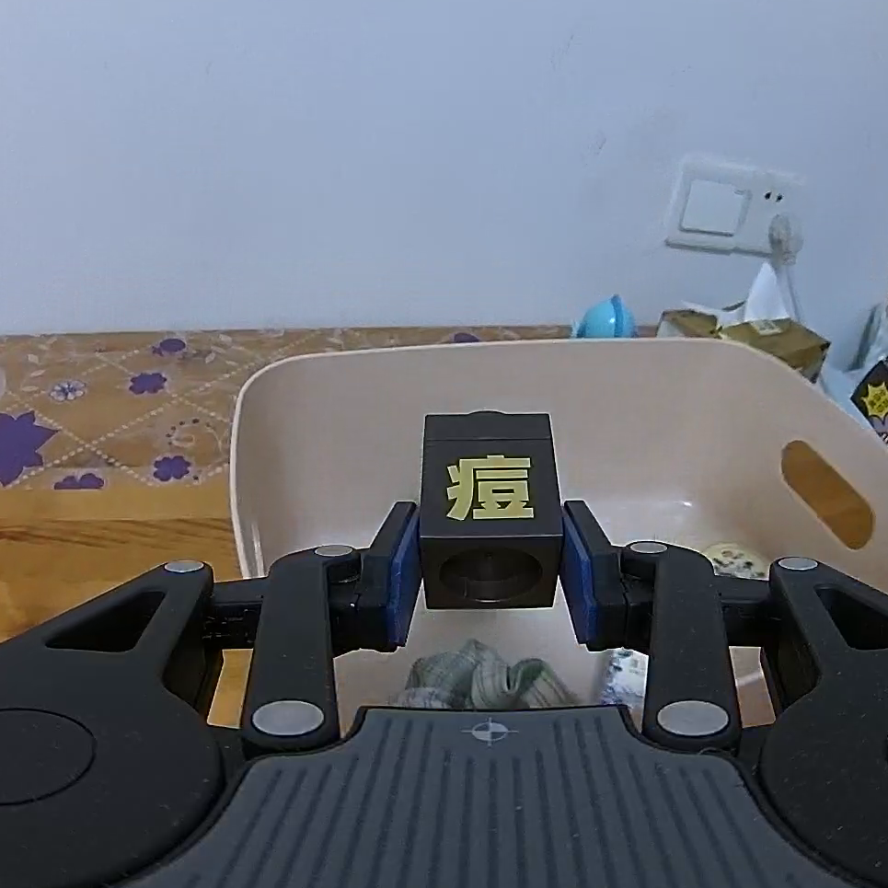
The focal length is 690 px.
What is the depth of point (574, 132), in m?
0.56
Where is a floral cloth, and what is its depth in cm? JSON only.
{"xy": [61, 409], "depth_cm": 41.1}
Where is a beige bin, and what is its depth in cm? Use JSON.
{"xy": [679, 439], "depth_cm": 40.7}
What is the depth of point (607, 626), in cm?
10.1
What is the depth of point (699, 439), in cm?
40.6
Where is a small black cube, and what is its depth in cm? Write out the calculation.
Pixel: (490, 517)
Edges: (419, 510), (560, 508)
Size in the image = √((560 − 419)² + (510 − 508)²) = 141 px
Physical size ≈ 2.8 cm
Distance from the camera = focal length × physical size / size in the image = 690 × 2.8 / 141 = 13.7 cm
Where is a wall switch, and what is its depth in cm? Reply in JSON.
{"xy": [720, 210], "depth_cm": 63.8}
